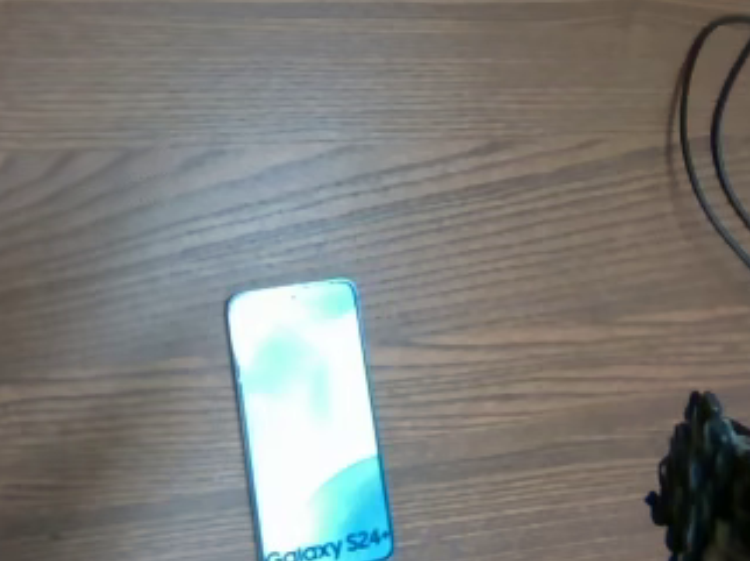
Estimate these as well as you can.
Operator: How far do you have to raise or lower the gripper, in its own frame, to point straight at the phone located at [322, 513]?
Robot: Move the gripper 0.27 m down.
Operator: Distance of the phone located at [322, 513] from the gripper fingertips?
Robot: 0.35 m in a straight line.
